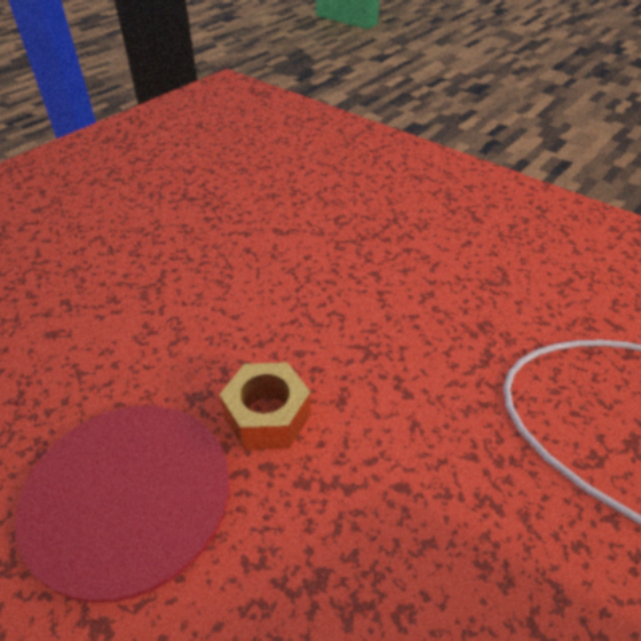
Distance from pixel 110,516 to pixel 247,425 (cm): 7.1
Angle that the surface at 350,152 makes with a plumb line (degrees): 90
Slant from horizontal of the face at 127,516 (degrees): 0
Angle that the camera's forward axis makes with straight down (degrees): 45
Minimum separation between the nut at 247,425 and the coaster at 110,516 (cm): 0.9
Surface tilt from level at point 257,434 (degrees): 90
